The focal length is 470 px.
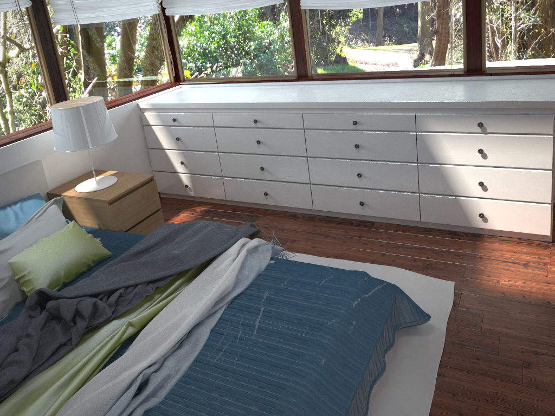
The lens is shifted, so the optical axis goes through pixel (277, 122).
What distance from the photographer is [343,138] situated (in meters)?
3.23

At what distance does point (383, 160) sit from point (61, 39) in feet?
8.23

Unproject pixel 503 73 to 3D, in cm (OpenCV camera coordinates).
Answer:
(154, -33, 322)

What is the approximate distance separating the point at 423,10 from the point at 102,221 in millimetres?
2655

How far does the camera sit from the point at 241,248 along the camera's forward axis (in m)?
2.45

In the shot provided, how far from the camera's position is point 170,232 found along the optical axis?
2.59 meters

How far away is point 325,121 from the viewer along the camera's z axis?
325 cm

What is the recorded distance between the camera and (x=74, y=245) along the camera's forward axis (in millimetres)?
2540

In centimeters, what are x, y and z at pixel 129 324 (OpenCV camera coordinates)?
(-62, 84, 198)

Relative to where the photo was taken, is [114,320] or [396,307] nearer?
[114,320]

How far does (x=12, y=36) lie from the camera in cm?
320

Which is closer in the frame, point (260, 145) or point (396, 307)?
point (396, 307)

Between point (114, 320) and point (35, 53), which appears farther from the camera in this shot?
point (35, 53)

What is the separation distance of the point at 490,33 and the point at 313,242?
1887 millimetres

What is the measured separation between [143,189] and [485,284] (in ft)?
7.16

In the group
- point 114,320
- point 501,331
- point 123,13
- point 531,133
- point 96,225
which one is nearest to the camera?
point 114,320

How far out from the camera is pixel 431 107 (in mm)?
2892

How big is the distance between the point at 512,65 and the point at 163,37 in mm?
3011

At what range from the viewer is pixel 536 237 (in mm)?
2859

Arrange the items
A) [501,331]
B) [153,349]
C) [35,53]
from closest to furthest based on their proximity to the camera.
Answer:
[153,349] < [501,331] < [35,53]

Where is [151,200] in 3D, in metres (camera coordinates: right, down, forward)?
(-0.88, 0.55, 3.29)

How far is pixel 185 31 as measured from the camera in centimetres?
447

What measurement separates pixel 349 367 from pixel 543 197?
1663 mm
